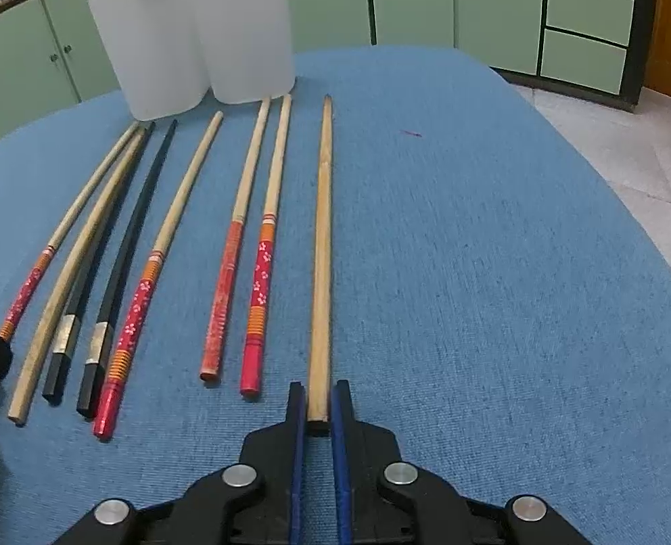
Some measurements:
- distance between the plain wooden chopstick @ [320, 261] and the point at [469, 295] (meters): 0.06
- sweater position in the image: not in frame
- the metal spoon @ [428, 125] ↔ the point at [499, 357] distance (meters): not found
